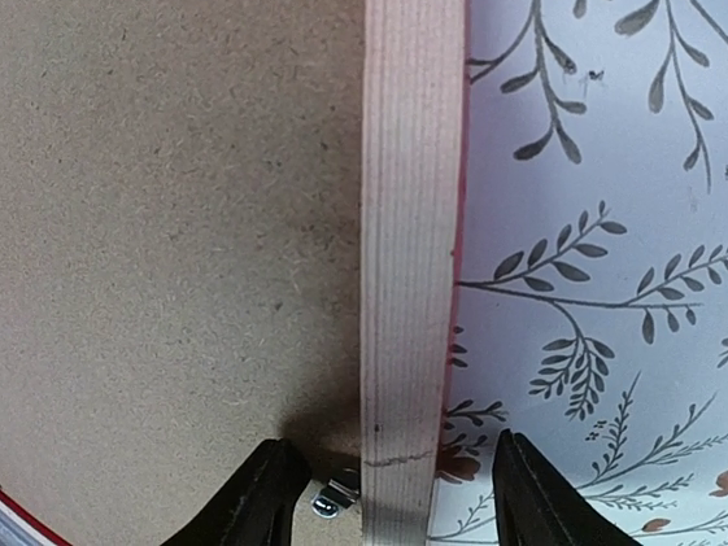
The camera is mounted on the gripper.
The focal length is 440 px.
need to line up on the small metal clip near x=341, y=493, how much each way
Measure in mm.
Left 13 mm / down 21 mm
